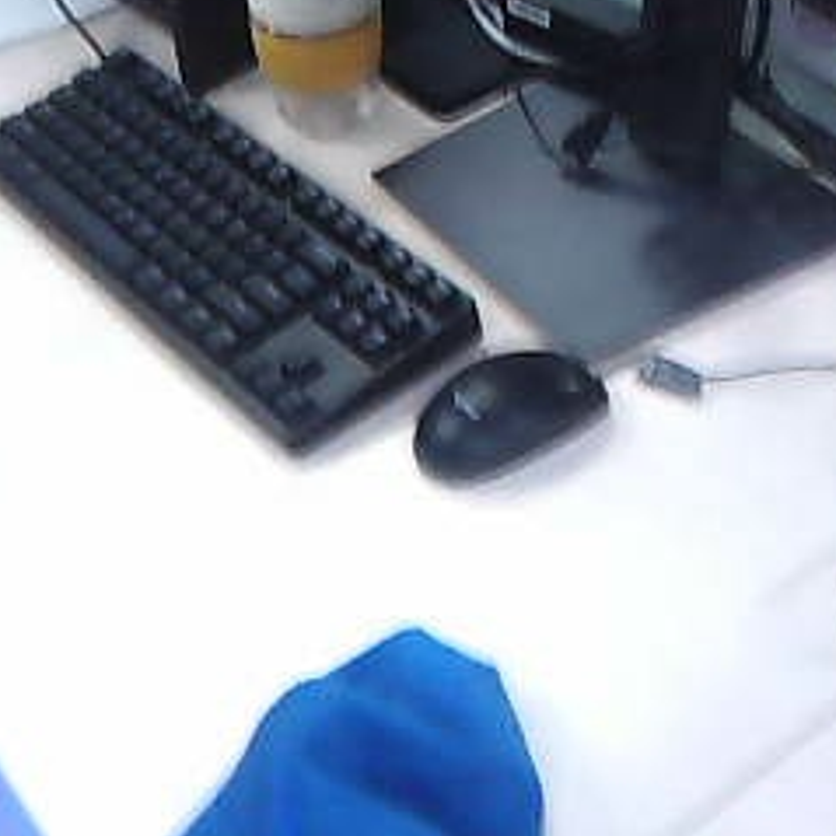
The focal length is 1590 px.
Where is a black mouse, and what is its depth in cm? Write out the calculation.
Position in the image: (505, 411)
Edges: (418, 452), (587, 368)
Size in the image = √((587 − 418)² + (452 − 368)²) = 189 px
Physical size ≈ 10.4 cm
Depth = focal length × physical size / size in the image = 1590 × 10.4 / 189 = 87.5 cm
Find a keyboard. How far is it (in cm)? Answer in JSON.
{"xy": [271, 281], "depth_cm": 90.5}
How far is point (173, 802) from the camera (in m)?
0.699
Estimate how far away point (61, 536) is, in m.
0.818
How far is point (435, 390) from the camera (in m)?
0.879
